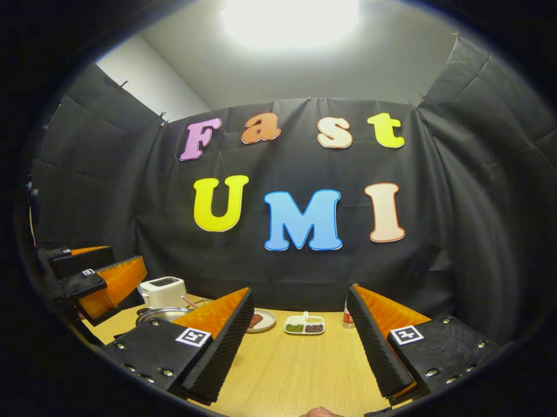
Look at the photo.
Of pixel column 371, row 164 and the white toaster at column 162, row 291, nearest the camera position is the white toaster at column 162, row 291.
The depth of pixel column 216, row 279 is 86.9 cm.
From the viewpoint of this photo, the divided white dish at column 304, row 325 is 60.4 cm away.
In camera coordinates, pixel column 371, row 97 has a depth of 200.8 cm.
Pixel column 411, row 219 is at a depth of 71.5 cm.
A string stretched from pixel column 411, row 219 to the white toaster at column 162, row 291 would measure 116.0 cm.
